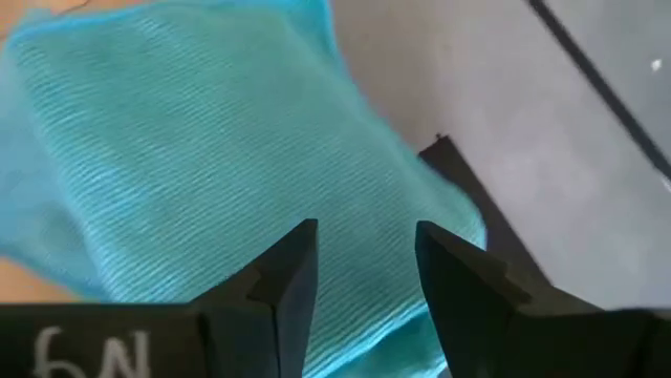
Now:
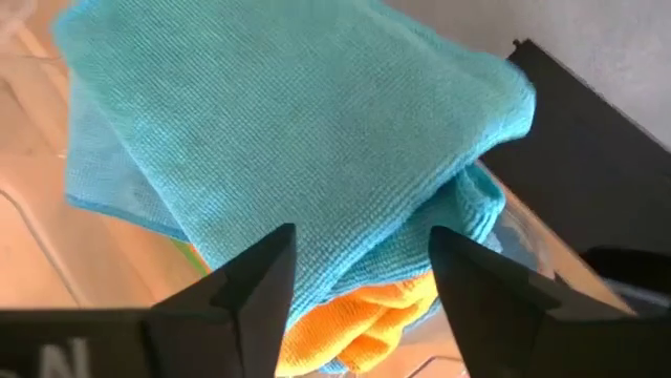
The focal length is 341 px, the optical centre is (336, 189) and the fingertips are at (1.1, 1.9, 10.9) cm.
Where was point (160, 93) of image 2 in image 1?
[132, 149]
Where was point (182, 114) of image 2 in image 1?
[153, 178]
